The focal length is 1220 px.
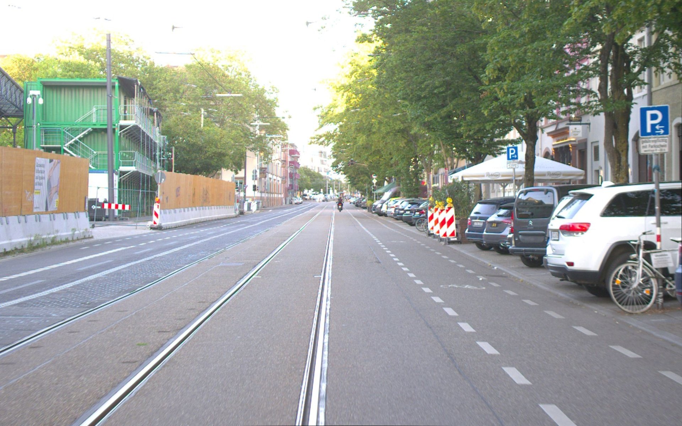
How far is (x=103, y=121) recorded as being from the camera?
245 ft

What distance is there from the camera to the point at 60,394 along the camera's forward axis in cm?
921

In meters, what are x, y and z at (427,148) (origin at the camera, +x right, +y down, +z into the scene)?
(5.73, -3.86, 79.03)

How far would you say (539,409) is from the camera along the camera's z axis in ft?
29.4

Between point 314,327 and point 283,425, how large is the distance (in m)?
5.84

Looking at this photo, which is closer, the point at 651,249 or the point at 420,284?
the point at 651,249

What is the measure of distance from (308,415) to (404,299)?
9.86 meters

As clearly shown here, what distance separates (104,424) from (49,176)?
3154cm

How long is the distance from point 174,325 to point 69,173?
1106 inches

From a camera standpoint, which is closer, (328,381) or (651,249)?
(328,381)

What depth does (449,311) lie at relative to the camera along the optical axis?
53.9 ft

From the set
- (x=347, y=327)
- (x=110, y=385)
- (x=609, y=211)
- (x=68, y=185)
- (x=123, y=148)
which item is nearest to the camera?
(x=110, y=385)

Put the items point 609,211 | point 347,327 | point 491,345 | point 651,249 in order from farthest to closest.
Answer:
point 609,211 > point 651,249 > point 347,327 > point 491,345

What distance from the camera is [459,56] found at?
38.5 m

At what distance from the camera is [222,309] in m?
16.7

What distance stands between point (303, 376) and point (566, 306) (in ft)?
28.2

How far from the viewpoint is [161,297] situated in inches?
726

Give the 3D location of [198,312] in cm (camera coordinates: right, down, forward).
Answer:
(-183, 135, 1579)

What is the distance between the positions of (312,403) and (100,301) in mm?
9184

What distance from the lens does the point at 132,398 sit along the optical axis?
364 inches

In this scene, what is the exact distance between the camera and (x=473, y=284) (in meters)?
22.0

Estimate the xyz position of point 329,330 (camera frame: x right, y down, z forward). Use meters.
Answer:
(-0.11, 1.39, 14.03)
